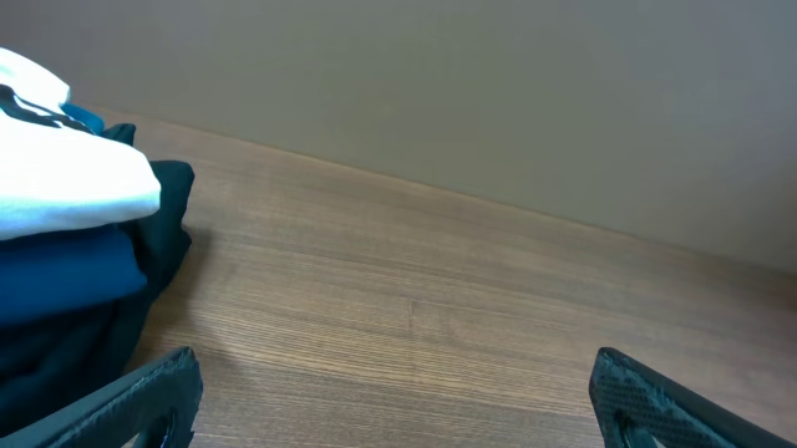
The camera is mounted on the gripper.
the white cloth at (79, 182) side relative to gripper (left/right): left
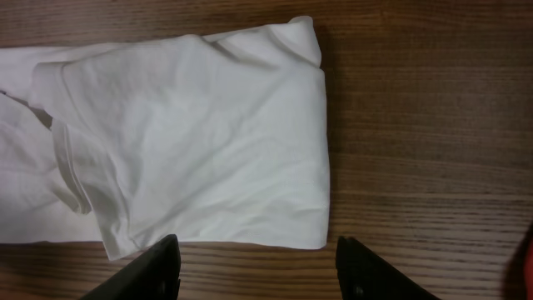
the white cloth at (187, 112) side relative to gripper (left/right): left
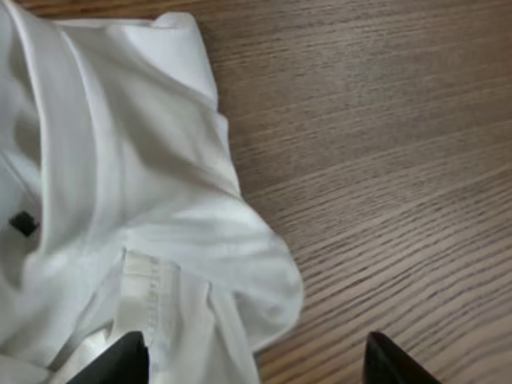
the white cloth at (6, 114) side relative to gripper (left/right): left
